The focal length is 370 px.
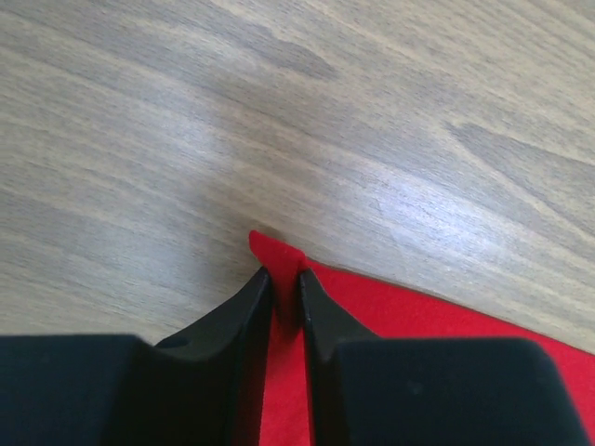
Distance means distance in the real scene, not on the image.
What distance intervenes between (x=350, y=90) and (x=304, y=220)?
0.173 feet

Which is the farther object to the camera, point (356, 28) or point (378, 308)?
point (378, 308)

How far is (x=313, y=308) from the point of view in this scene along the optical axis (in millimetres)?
96

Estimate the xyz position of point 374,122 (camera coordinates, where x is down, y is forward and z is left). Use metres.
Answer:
(-0.041, 0.140, -0.029)

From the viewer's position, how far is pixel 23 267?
140 millimetres

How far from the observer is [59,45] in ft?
0.398

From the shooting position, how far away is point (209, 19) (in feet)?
0.407

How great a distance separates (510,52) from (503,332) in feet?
0.406

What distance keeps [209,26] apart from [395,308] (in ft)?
0.440

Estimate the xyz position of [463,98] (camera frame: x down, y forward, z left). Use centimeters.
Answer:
(-5.1, 14.1, -6.4)

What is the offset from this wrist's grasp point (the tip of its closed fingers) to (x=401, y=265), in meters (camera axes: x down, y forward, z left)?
(-0.002, 0.009, -0.050)

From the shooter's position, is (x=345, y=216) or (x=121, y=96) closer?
(x=121, y=96)

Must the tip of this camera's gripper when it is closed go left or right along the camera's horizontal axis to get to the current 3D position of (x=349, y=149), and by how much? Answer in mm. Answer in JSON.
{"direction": "right", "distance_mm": 25}

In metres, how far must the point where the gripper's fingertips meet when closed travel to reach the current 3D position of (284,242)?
0.012

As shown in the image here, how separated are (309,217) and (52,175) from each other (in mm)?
97

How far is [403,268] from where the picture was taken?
0.159 metres

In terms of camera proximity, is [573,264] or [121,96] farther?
[573,264]

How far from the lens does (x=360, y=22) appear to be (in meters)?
0.130

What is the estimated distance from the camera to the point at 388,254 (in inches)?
6.14

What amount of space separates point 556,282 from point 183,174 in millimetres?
174

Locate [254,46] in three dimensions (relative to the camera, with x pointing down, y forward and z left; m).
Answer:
(-0.064, 0.128, 0.016)

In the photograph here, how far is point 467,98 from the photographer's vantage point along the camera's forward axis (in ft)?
0.464

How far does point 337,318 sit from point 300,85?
87mm

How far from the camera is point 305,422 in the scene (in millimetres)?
175

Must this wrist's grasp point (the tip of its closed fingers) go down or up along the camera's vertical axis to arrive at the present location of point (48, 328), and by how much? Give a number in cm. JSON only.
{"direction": "down", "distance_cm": 2.3}
